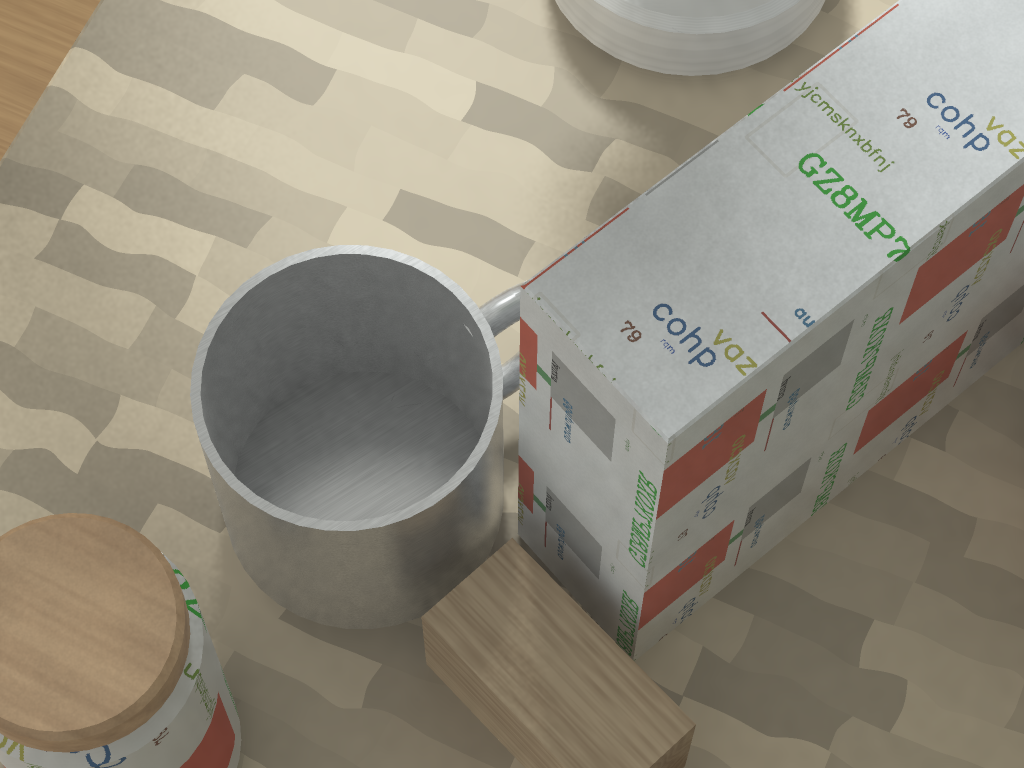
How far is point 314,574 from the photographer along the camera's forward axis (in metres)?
0.710

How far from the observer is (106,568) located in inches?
24.80

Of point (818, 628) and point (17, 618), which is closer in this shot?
point (17, 618)

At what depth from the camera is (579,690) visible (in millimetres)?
697

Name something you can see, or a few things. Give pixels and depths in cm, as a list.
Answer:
- mug (356, 431): 77.7 cm

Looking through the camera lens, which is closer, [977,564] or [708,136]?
[977,564]

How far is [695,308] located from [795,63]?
263 millimetres

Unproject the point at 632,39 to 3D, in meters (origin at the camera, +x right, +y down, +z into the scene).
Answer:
(0.041, -0.118, 0.819)

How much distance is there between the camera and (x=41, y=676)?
61.8cm

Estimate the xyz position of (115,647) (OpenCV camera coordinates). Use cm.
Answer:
(-10.3, 6.9, 62.1)

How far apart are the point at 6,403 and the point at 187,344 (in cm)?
6.2

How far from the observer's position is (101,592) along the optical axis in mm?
627

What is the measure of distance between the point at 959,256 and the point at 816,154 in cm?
5.7

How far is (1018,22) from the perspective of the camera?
0.632 meters

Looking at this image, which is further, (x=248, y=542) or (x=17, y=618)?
(x=248, y=542)

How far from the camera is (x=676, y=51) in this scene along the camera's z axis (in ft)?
2.683

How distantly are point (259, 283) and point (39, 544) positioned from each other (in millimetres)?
113

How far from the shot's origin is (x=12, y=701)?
2.018ft
